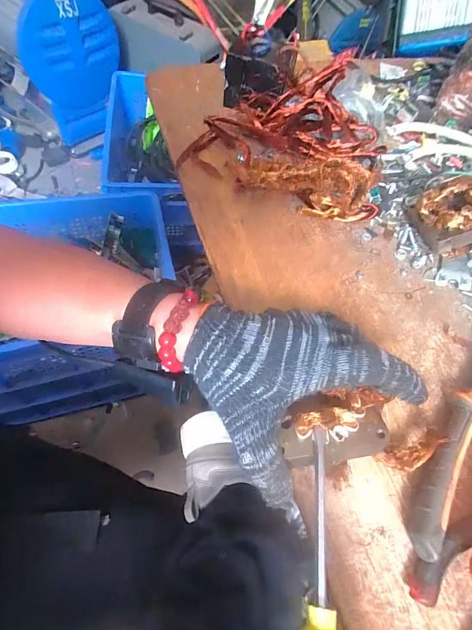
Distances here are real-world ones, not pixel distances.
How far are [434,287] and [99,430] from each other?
2.787 feet

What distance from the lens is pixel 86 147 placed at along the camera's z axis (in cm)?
141.0

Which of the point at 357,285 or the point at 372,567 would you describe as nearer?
the point at 372,567

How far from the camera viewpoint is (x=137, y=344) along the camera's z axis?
0.248 metres

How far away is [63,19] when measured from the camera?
3.300ft

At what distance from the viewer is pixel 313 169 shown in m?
0.356

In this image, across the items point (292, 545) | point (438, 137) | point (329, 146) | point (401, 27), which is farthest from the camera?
point (401, 27)

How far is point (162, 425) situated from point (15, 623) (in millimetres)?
595

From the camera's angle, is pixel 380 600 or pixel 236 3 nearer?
pixel 380 600

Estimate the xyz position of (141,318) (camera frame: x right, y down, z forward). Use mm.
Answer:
(-69, 3, 243)

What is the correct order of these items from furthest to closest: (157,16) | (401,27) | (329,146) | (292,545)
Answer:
(157,16), (401,27), (329,146), (292,545)

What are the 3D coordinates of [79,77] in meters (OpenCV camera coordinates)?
(-0.552, -0.840, 1.152)

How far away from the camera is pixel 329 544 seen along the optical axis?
22.8cm

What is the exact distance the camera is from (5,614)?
0.960 ft

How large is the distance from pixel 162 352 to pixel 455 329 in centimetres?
28.0

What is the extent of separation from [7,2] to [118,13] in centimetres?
35.0

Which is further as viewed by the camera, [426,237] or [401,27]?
[401,27]

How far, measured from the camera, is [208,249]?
34.1 centimetres

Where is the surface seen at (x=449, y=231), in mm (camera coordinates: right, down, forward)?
(217, -86, 330)

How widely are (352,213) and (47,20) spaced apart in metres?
1.235

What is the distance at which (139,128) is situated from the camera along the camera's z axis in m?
1.137

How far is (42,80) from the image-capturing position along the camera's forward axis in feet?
3.834

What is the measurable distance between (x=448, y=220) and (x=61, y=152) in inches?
58.93
